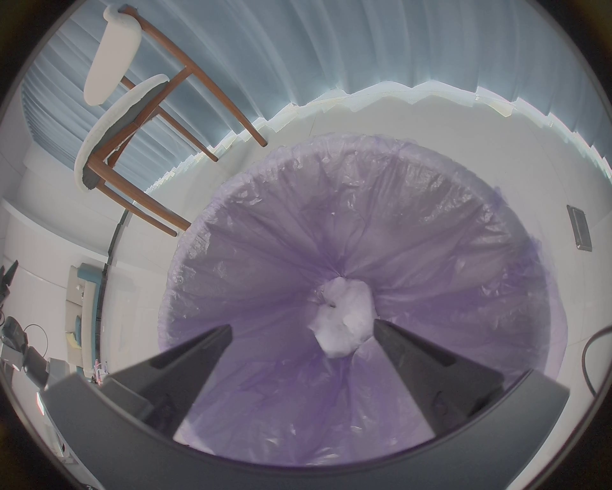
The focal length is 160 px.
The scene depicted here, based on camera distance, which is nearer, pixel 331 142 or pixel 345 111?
pixel 331 142

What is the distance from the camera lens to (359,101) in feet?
1.496

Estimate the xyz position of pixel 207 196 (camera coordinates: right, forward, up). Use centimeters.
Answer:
(-42.2, 63.1, 20.6)

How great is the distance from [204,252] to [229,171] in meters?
0.622

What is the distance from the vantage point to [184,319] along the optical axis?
0.113m

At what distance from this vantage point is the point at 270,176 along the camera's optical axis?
109 millimetres

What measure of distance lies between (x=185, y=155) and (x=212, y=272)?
1.257 metres

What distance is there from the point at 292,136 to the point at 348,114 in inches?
8.18

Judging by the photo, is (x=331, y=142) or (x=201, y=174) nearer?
(x=331, y=142)

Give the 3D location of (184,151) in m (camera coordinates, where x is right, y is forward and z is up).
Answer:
(-0.822, 0.866, 0.631)

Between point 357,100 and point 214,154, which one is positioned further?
point 214,154

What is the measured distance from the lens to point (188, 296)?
119 millimetres

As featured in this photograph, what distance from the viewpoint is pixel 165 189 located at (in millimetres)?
1037

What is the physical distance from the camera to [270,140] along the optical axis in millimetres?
572

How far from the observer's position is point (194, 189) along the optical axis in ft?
2.388

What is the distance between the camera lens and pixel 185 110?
1.808 feet

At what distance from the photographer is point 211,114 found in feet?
2.053

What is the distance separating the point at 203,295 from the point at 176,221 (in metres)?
0.328

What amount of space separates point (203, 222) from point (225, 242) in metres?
0.026

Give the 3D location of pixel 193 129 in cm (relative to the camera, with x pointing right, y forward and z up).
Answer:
(-58.6, 64.8, 60.7)

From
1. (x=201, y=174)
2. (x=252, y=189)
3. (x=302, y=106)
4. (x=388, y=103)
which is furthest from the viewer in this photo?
(x=201, y=174)

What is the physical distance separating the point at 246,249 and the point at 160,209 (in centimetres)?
33.2

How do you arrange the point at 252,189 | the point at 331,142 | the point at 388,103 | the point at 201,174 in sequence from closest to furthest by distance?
the point at 331,142 < the point at 252,189 < the point at 388,103 < the point at 201,174
